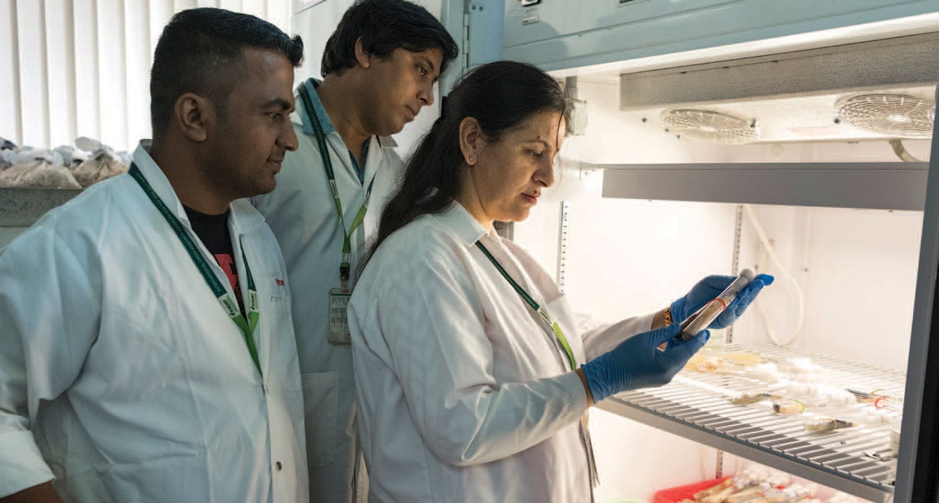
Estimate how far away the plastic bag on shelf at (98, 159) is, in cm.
244.3
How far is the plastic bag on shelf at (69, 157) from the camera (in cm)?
242.0
